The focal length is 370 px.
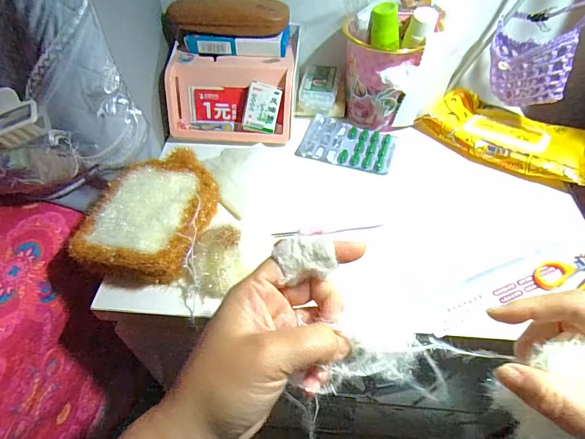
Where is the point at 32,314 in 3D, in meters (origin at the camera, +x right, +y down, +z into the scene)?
(-0.262, 0.096, 0.369)

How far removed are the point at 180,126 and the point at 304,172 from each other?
182 millimetres

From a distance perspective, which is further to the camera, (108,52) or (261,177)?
(261,177)

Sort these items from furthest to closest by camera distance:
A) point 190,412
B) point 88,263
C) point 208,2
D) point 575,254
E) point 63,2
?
point 208,2 → point 575,254 → point 88,263 → point 63,2 → point 190,412

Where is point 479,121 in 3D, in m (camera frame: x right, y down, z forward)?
(0.256, -0.134, 0.520)

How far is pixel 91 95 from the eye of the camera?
1.165ft

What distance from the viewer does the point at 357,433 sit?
69.1cm

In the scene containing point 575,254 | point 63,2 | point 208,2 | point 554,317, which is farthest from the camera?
point 208,2

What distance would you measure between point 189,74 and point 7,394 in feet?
1.333

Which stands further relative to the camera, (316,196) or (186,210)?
(316,196)

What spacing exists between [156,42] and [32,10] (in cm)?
19.5

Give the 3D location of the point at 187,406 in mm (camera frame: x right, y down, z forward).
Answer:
(-56, 98, 195)

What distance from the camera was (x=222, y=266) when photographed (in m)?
0.340

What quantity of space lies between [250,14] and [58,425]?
1.784 feet

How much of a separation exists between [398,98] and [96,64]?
348 millimetres

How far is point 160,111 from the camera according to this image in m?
0.495

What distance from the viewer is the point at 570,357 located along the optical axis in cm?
21.0

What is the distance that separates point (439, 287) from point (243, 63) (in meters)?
0.367

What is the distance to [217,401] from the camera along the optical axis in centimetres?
19.5

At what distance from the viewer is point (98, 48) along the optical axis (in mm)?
342

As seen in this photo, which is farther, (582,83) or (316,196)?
(582,83)

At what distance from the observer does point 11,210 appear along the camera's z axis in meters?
0.413

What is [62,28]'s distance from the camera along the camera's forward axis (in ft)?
1.014
